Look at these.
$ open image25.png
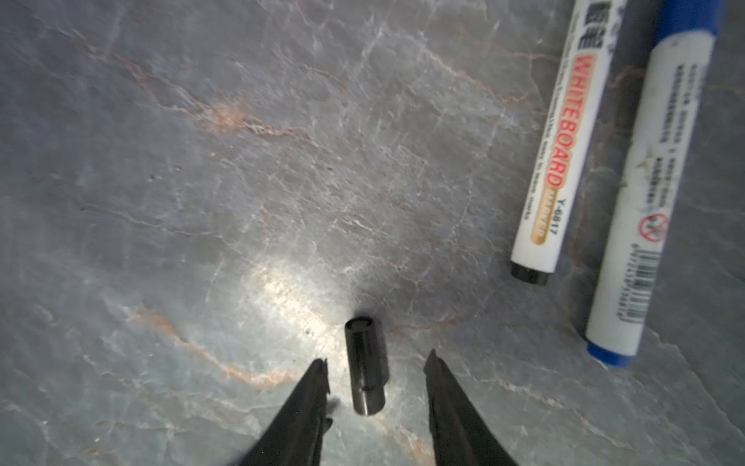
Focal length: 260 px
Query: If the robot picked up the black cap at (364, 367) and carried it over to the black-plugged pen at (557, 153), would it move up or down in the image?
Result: up
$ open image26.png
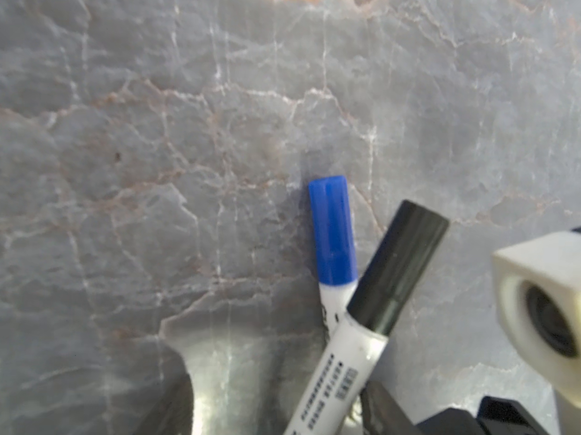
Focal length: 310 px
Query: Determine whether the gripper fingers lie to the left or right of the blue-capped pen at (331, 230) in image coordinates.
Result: left
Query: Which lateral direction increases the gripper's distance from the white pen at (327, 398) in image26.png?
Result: left
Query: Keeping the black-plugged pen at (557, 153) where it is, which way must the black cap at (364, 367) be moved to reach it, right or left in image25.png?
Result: right
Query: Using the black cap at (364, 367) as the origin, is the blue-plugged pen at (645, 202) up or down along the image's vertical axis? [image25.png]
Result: up
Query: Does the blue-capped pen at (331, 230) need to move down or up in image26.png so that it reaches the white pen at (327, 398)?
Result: down
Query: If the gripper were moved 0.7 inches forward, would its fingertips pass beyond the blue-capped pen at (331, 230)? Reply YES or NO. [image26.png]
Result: NO
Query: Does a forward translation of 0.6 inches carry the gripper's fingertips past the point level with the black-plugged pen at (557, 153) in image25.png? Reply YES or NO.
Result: NO
